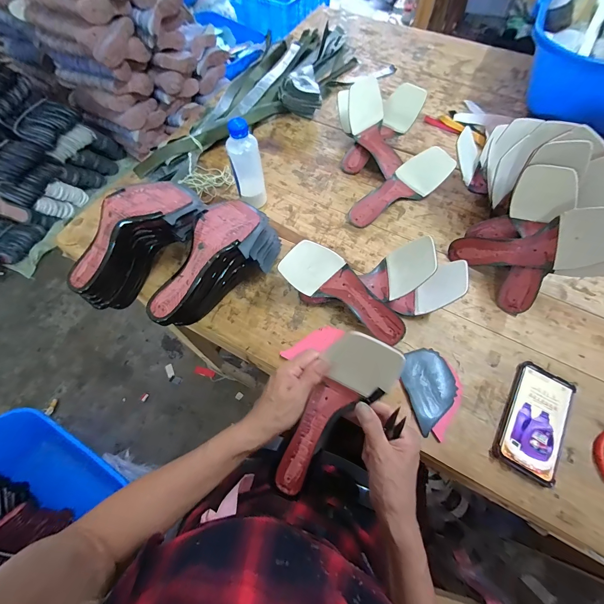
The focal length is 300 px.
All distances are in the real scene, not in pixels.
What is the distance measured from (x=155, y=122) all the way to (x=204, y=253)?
1622 millimetres

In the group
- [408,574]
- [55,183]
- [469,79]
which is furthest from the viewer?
[55,183]

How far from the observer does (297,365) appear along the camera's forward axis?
1.189 ft

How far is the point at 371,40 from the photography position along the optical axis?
0.960m

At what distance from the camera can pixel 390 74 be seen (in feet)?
2.885

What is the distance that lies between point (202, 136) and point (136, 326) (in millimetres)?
857

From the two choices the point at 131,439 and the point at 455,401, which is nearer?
the point at 455,401

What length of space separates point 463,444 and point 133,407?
1118 millimetres

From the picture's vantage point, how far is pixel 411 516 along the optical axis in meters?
0.313

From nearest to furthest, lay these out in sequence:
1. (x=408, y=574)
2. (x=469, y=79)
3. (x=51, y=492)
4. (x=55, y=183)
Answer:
(x=408, y=574)
(x=469, y=79)
(x=51, y=492)
(x=55, y=183)

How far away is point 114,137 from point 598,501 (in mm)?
2122

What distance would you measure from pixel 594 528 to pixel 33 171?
2.052m

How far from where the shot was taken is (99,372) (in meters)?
1.166

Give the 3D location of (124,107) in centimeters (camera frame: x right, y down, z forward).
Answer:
(-85.8, -94.0, 143.3)

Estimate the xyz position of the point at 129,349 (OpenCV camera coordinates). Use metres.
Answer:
(-0.700, 0.192, 1.202)

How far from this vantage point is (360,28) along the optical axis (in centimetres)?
98.8

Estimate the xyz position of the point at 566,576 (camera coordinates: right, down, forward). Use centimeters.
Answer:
(74.5, 77.2, 83.2)

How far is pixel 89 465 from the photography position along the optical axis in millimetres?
1021

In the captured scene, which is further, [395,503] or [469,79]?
[469,79]

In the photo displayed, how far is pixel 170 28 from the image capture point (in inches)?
55.86

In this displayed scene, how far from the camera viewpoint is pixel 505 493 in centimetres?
41.2

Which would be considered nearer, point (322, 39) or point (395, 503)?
point (395, 503)

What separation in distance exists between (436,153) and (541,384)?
0.475 meters
